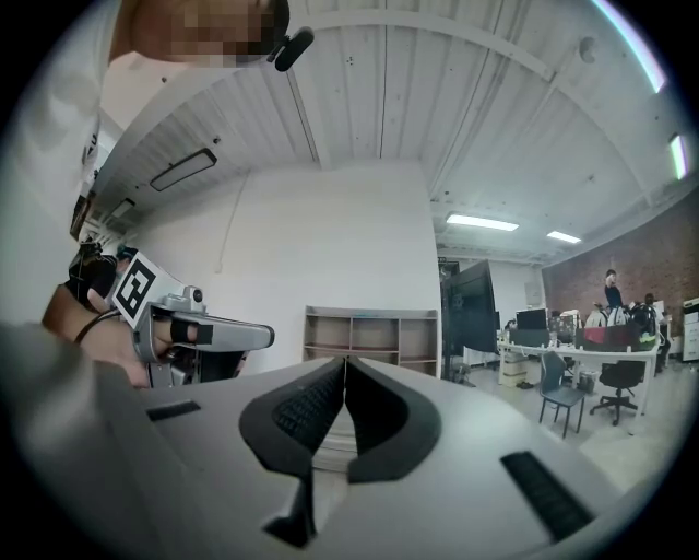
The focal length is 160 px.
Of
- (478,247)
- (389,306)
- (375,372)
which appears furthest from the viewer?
(478,247)

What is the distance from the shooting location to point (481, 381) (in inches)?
97.02

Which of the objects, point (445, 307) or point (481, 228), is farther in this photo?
point (481, 228)

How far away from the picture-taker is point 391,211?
1.375 m

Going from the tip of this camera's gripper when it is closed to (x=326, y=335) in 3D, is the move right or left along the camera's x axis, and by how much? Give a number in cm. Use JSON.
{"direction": "left", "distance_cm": 19.1}

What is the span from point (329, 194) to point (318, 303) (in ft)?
3.355

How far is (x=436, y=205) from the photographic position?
220.1 centimetres

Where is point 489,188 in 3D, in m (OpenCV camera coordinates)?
(1.895, -1.233, 1.717)

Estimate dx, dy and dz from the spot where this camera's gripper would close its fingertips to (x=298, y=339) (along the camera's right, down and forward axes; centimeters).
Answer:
(-40.1, 41.3, 105.3)

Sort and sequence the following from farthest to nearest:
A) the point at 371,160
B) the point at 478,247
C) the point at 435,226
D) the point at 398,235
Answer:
1. the point at 478,247
2. the point at 435,226
3. the point at 371,160
4. the point at 398,235

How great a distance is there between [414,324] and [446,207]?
200.8cm

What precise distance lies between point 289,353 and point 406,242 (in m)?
1.274

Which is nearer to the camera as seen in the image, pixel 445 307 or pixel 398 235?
pixel 398 235

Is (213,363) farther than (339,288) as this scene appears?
No

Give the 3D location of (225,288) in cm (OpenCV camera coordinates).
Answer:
(-118.0, 9.8, 129.8)

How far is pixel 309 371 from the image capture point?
85 mm

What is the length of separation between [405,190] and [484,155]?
110.4cm

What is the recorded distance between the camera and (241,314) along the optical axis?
1.232 metres

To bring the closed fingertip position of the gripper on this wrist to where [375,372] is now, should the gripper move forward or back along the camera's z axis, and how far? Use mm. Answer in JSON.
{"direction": "back", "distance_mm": 18}

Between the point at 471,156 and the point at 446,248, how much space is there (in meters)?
2.510

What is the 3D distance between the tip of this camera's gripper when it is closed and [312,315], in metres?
1.061

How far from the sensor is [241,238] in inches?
55.54

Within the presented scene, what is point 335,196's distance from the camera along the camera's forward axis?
145.0 centimetres

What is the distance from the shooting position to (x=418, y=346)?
109.9cm

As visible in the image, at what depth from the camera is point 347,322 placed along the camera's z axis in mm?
1176

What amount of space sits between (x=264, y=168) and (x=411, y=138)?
1.688 metres

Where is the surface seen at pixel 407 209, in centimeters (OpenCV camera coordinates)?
(49.3, -61.2, 137.3)
